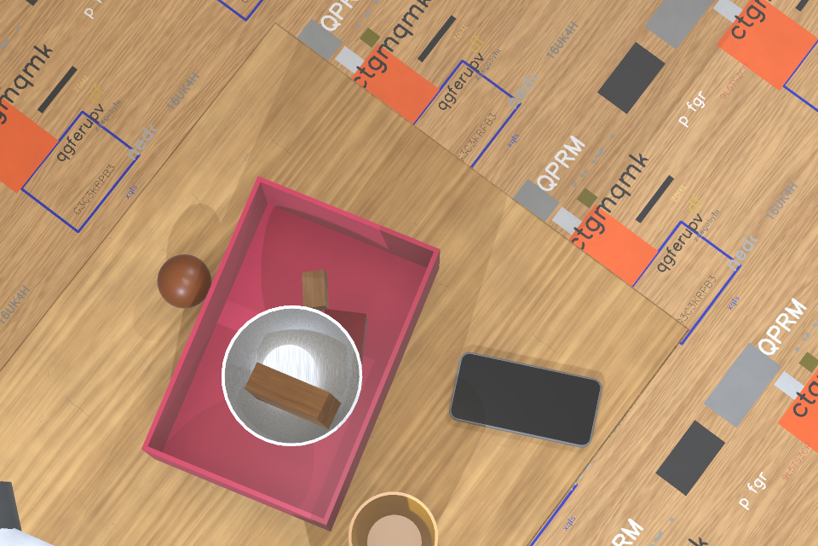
In camera coordinates, the bowl @ (299, 357) has a depth of 2.5 m.
Seen from the camera, of the ball @ (184, 281) and point (473, 30) the further one is point (473, 30).
From where the picture was taken, point (268, 239) is about 2.5 m away.
The block @ (315, 289) appears at a camera distance of 2.5 m.
The estimated distance from point (268, 239) to point (322, 403) is 0.2 m.
